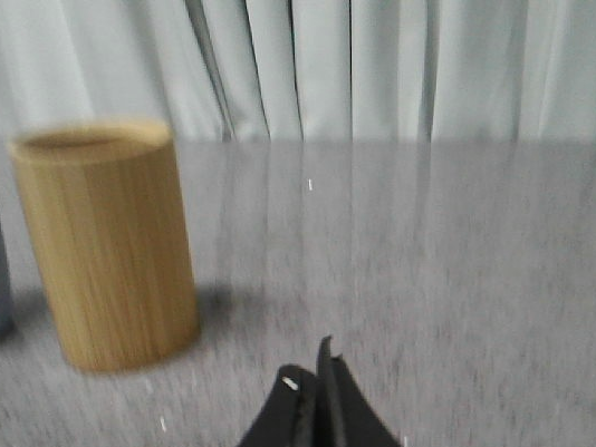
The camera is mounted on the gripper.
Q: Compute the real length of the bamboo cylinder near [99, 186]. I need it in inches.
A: 5.5 in
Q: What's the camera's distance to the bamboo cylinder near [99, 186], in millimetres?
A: 259 mm
